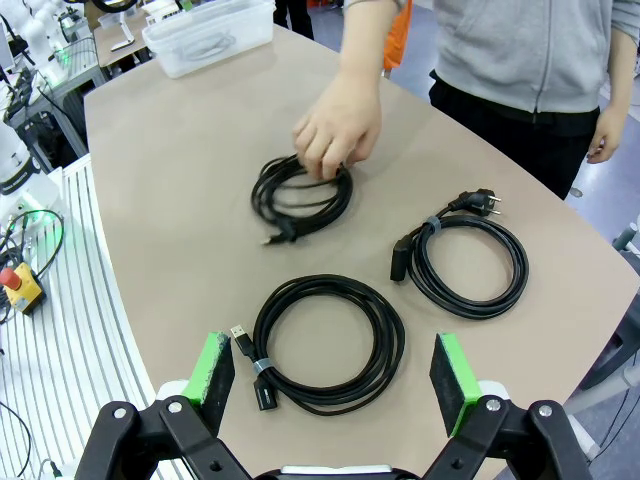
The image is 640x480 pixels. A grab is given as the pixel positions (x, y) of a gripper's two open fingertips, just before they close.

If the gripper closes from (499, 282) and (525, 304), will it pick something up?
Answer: Yes

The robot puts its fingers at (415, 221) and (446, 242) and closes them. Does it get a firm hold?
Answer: Yes

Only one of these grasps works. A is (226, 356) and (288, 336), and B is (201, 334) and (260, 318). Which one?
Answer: A

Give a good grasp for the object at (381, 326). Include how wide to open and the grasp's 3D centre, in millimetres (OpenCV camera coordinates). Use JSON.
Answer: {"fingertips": [[361, 334], [409, 321]], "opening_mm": 54, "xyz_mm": [68, 85, 378]}

